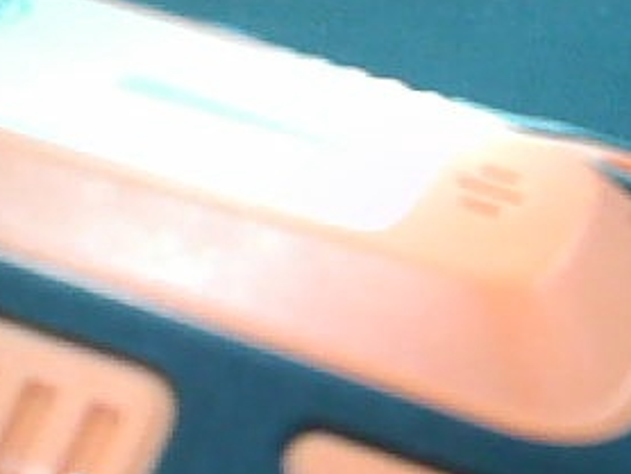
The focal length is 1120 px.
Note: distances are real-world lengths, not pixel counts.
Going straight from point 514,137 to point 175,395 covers 33 mm.
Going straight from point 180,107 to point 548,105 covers 457 mm.
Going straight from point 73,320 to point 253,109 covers 23 mm.
